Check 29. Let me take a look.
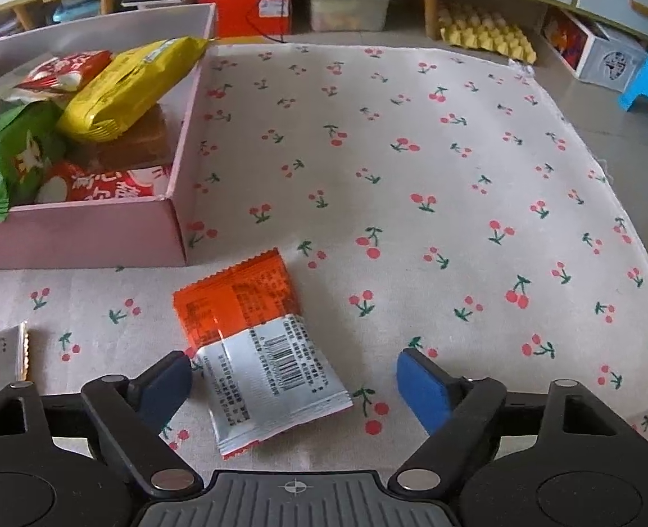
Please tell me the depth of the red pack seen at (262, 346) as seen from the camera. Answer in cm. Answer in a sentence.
It's about 14.9 cm away.
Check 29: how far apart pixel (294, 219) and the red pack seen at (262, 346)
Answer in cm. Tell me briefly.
Around 7.0 cm, point to point.
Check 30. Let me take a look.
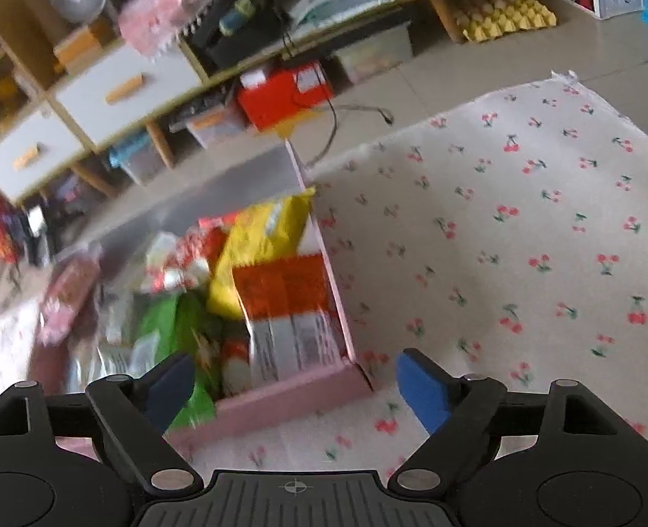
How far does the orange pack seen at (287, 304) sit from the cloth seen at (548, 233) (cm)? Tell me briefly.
Somewhere around 16.1 cm.
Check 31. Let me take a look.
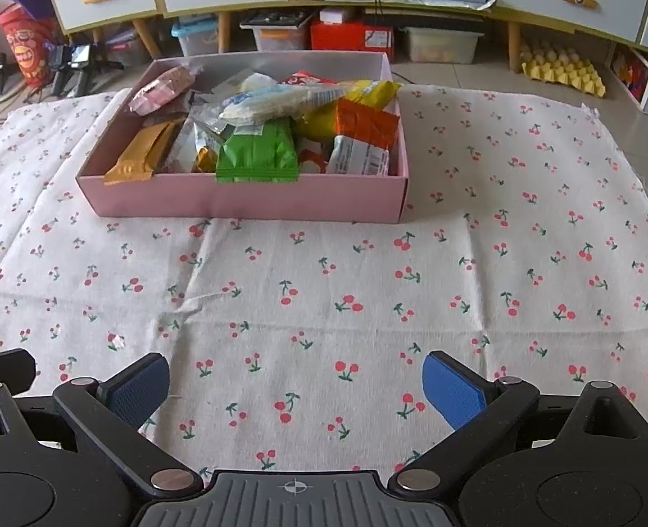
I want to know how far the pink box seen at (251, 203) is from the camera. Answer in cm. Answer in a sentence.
The camera is 29.3 cm from the pink box seen at (251, 203).
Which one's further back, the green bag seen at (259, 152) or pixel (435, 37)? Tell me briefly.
Pixel (435, 37), I'd say.
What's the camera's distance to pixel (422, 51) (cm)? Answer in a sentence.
It's 104.6 cm away.
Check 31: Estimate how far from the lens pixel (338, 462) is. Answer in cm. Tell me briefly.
Close to 20.4 cm.
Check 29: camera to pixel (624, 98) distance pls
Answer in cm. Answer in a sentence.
That's 90.0 cm.
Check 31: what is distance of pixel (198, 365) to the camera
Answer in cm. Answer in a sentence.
The depth is 23.8 cm.
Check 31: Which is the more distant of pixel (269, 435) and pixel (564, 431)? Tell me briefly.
Farther: pixel (269, 435)
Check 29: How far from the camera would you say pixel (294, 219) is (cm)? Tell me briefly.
Maybe 19.6 cm.
